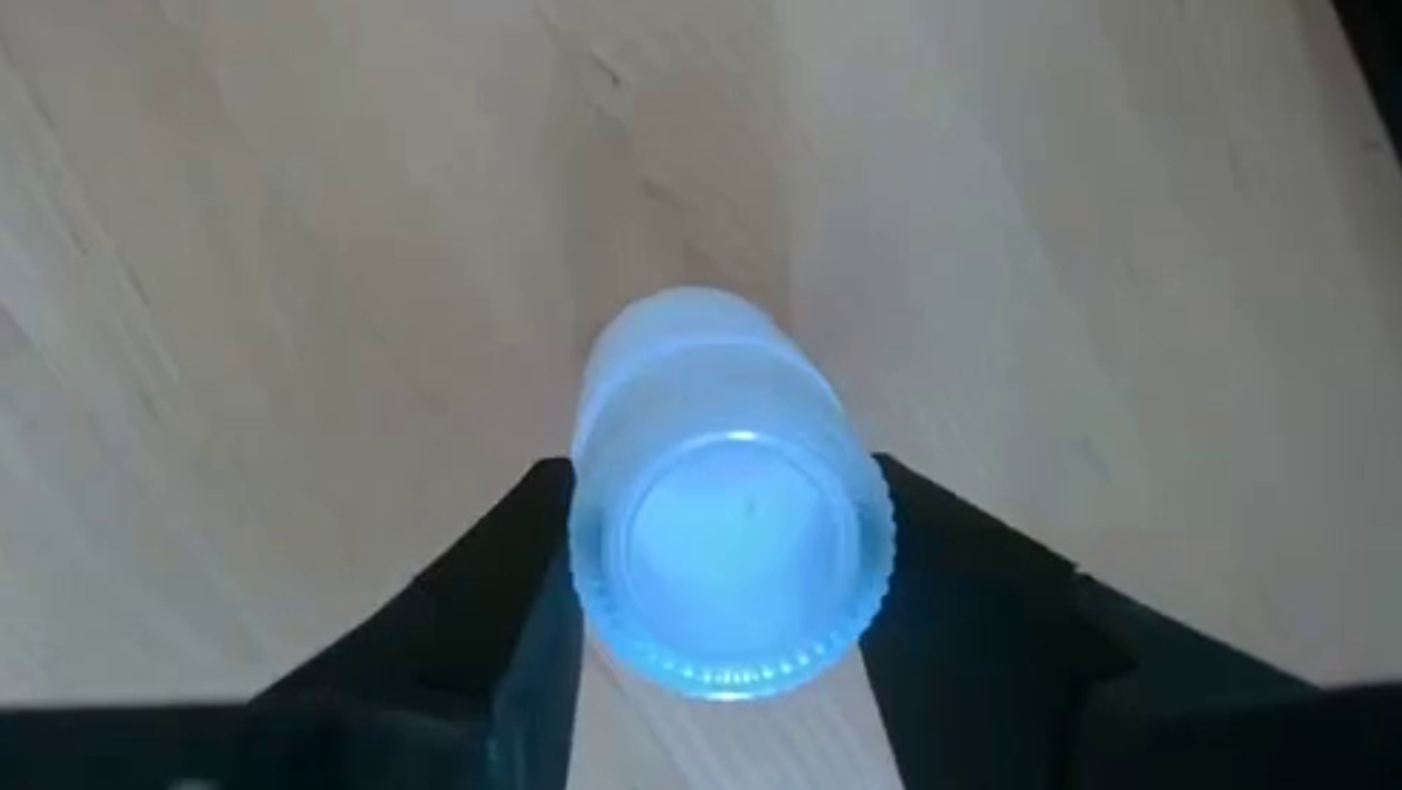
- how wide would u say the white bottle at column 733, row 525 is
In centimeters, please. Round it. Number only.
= 3
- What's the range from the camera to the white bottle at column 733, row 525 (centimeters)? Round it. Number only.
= 9
